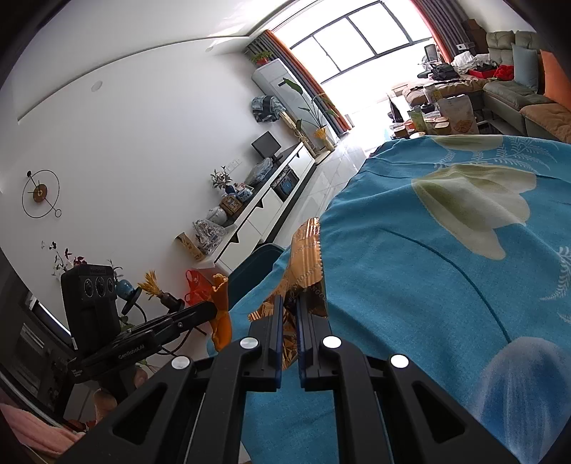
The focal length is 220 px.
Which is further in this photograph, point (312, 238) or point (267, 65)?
point (267, 65)

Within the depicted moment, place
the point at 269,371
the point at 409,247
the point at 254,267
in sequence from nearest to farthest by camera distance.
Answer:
the point at 269,371 → the point at 409,247 → the point at 254,267

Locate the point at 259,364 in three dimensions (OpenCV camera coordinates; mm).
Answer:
(-10, 41, 68)

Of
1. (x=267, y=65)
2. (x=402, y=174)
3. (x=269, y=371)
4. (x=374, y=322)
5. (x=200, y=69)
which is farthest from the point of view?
(x=267, y=65)

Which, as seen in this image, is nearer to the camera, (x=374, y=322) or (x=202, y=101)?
(x=374, y=322)

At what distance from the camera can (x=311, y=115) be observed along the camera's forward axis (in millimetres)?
2762

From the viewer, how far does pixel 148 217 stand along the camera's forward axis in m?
1.533

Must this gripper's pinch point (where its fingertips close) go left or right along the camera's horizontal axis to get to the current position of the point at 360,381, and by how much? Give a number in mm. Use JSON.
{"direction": "right", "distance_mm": 20}

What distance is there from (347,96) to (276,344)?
4.859 metres

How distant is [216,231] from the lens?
5.862 feet

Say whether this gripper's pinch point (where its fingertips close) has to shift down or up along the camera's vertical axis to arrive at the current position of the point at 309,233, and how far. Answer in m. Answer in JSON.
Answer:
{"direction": "up", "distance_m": 0.045}

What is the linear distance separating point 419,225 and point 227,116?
8.935 feet

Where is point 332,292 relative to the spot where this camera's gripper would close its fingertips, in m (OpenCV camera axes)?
(0.040, 0.006, 0.068)

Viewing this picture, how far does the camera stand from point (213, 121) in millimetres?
2093

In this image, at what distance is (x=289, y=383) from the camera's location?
0.150 metres

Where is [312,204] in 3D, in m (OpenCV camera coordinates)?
(0.237, -0.398, 2.050)

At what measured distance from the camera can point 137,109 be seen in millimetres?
1452

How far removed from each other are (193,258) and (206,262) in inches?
9.71

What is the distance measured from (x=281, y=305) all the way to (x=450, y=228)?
6.46 inches

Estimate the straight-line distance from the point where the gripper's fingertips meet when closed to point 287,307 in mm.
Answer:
19

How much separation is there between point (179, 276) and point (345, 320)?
1772 millimetres

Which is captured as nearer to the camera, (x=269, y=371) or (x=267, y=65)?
(x=269, y=371)

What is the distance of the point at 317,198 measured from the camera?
2.099 meters

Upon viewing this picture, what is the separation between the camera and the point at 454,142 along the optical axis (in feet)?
0.698

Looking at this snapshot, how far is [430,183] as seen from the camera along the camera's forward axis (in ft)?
0.611

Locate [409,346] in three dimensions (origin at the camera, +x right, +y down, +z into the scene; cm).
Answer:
(8.2, 6.7, 12.0)

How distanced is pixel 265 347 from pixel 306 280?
40mm
